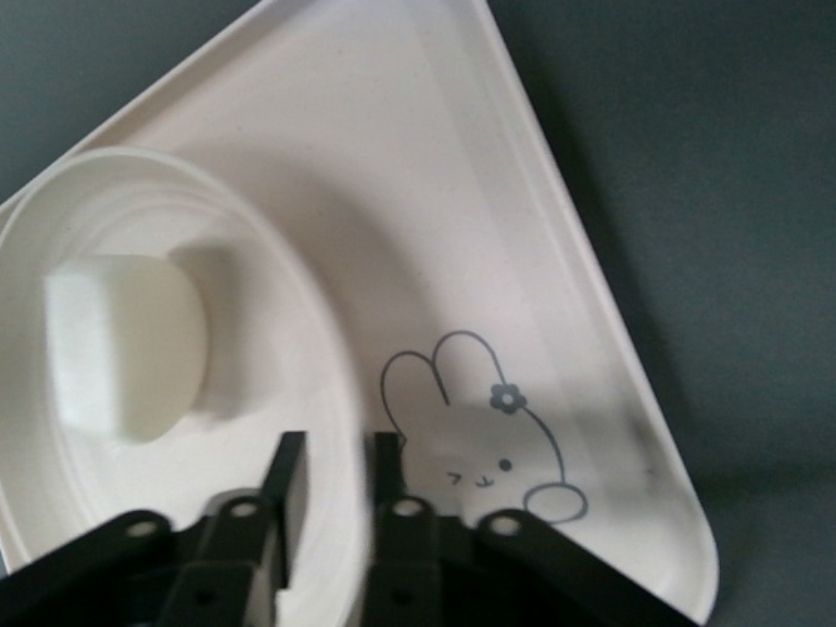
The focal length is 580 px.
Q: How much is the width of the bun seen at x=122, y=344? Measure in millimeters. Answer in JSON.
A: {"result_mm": 51}
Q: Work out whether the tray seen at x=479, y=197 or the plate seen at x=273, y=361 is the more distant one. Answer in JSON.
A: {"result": "plate"}
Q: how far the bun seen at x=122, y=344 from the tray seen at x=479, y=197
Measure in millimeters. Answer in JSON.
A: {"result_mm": 119}
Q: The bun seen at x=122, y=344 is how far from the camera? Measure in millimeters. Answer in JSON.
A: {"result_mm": 181}
